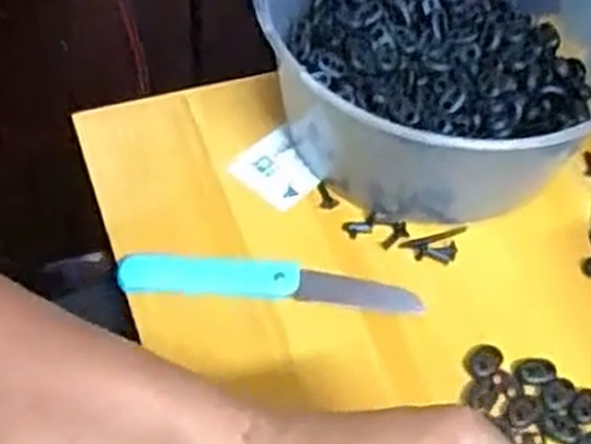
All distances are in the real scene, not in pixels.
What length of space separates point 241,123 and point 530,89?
0.622ft

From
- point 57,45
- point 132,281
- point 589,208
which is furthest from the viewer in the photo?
point 57,45

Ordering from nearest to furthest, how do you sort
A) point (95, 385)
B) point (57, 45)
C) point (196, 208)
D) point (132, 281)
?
point (95, 385) → point (132, 281) → point (196, 208) → point (57, 45)

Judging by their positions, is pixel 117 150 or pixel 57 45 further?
pixel 57 45

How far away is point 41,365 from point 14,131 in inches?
15.87

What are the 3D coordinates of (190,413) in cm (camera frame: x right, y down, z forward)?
(-4.0, 7.3, 33.3)

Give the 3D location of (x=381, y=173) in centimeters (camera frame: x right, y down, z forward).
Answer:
(5.2, -2.9, 54.9)

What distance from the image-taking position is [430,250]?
53.0 centimetres

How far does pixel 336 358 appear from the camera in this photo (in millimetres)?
488

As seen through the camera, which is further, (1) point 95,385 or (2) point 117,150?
(2) point 117,150

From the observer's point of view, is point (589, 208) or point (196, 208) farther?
point (196, 208)

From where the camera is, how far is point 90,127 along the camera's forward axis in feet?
1.914

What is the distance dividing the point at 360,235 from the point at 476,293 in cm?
7.5

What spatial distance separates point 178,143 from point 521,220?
22.9 cm

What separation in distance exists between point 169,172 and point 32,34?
6.93 inches

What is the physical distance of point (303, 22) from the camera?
0.582m

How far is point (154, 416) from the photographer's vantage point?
335mm

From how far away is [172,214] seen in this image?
605mm

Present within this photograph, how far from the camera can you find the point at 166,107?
0.596 meters

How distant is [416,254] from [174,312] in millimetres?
146

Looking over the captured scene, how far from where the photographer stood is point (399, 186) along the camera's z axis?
1.794ft

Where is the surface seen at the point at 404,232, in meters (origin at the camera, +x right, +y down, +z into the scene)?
(0.065, 0.007, 0.535)

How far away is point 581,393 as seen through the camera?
1.565 ft
